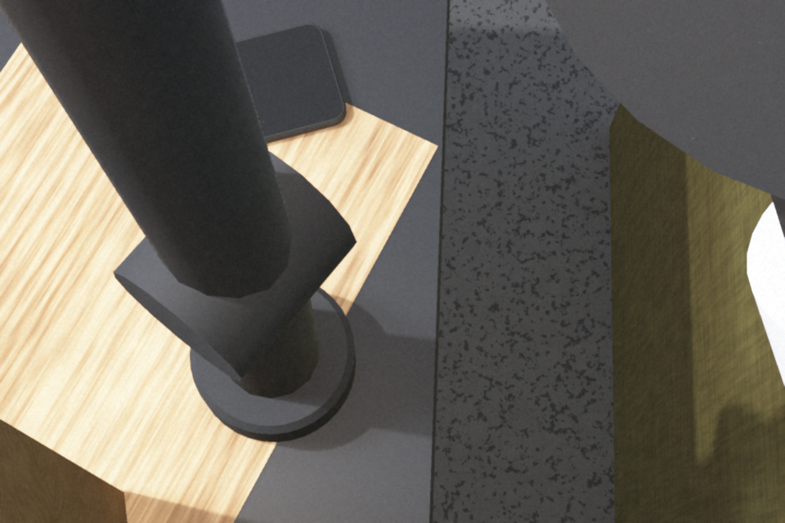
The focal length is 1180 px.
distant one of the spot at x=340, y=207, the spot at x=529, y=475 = spot at x=529, y=475
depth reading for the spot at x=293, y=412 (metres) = 0.657
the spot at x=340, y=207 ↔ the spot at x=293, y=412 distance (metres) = 0.142
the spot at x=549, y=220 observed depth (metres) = 1.451
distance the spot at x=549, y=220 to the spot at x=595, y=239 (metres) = 0.061
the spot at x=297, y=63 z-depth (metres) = 0.754
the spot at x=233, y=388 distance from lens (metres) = 0.661
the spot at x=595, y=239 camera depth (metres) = 1.443
